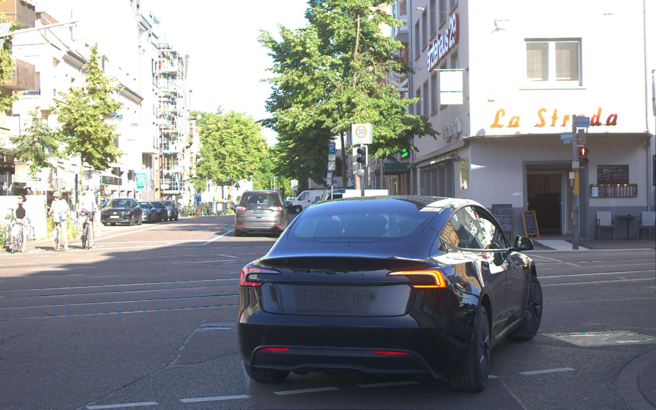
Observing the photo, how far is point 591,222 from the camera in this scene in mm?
37132

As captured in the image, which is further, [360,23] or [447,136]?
[447,136]

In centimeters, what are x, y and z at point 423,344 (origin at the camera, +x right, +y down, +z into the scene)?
(65, 95, 782)

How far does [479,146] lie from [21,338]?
88.8 feet

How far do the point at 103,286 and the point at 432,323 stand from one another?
11.4 meters

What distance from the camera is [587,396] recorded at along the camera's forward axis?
8469 mm

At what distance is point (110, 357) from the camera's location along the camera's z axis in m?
10.2

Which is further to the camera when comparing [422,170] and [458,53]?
[422,170]

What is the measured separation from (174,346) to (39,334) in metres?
1.63

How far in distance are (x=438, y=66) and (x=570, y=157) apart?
1444cm

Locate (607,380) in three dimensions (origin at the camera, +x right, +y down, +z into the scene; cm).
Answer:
(223, 141, 927)

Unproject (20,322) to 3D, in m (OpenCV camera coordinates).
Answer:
(-3.39, 1.34, 13.02)

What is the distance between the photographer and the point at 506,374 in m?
9.62

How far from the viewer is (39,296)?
16.5 metres

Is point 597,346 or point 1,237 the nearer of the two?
point 597,346

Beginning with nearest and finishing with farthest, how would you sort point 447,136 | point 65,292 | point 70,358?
1. point 70,358
2. point 65,292
3. point 447,136

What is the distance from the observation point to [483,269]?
796cm

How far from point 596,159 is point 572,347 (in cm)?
2152

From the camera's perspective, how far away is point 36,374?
9359 mm

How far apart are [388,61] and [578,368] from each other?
31863 mm

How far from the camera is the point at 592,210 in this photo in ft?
122

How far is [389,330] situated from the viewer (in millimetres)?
7694

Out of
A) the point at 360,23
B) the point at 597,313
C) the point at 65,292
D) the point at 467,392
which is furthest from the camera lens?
the point at 360,23
